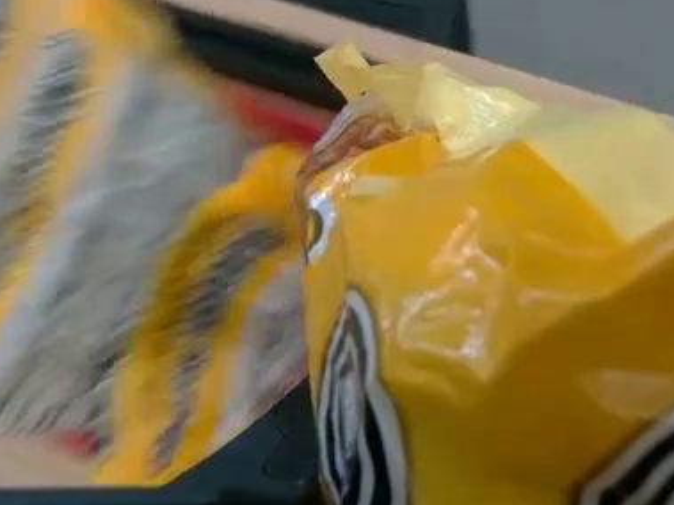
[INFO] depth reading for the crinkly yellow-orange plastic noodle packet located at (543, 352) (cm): 5.1
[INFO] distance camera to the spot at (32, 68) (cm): 16.3
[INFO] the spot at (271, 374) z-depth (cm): 16.6
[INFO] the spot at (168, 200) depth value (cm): 16.4
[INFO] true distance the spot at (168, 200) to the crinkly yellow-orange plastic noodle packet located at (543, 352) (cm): 13.2
